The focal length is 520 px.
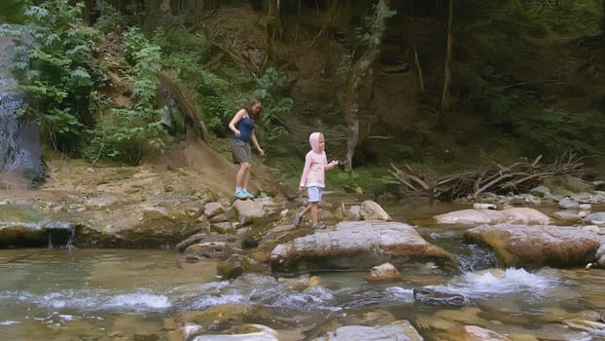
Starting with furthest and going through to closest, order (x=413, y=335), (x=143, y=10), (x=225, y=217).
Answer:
(x=143, y=10) → (x=225, y=217) → (x=413, y=335)

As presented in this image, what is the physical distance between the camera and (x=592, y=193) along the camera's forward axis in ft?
37.7

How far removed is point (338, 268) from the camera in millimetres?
6211

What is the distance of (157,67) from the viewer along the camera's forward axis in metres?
10.0

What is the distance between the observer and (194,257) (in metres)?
6.79

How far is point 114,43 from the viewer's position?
1129 cm

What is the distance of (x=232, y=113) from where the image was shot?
1252cm

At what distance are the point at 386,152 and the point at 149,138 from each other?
7.13 meters

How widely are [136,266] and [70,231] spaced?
1.57 meters

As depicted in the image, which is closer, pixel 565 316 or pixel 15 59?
pixel 565 316

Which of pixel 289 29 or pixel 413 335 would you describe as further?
pixel 289 29

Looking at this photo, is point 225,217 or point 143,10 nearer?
point 225,217

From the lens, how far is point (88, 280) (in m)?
5.83

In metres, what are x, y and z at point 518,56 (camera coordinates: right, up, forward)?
(7.58, 4.00, 18.34)

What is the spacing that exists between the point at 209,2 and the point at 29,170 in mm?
9530

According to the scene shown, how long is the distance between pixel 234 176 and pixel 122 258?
3.81 meters

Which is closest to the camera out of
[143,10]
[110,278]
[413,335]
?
[413,335]

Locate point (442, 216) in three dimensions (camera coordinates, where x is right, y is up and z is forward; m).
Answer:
(2.38, -0.79, 8.93)

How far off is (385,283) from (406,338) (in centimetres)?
177

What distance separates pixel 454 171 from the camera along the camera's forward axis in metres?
13.8

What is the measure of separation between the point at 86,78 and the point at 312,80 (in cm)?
785

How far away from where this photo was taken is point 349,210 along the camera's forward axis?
26.9ft

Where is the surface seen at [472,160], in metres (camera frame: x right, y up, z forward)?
(4.79, 0.29, 14.80)
